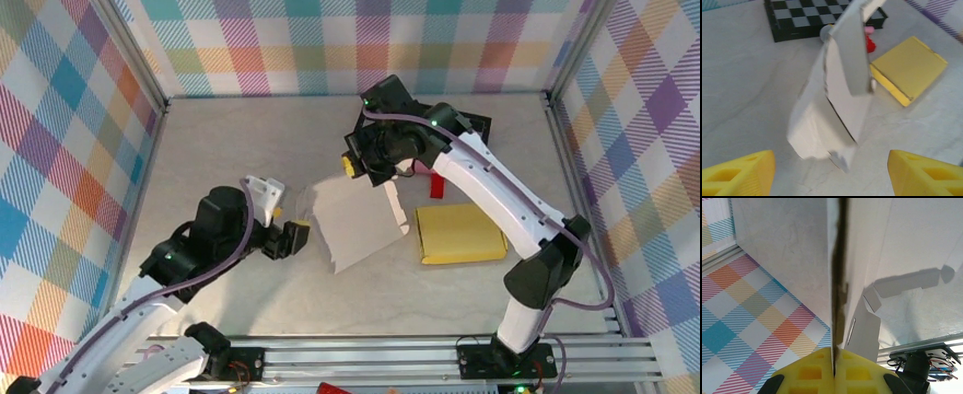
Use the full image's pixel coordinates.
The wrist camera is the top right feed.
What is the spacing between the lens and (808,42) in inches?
17.83

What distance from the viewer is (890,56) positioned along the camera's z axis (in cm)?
42.5

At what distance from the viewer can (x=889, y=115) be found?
0.375m

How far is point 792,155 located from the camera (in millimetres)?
302

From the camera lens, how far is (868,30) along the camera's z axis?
1.606 feet

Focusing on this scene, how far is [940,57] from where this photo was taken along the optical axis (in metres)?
0.453

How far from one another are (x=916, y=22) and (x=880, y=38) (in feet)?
0.649

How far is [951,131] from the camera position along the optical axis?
37.9cm

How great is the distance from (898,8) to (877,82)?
0.391 metres

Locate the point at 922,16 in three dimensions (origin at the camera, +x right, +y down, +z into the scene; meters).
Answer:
(0.357, -0.320, 0.615)

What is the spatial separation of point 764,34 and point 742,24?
0.233 ft

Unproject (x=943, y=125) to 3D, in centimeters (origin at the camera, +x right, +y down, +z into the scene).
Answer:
(27.4, 6.6, 38.4)

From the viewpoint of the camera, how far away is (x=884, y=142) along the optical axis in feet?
1.119

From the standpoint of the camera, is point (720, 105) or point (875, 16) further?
point (875, 16)

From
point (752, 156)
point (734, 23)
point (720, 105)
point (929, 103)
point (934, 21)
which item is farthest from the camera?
point (934, 21)

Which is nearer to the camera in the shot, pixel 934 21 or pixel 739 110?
pixel 739 110

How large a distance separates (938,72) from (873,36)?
0.707ft
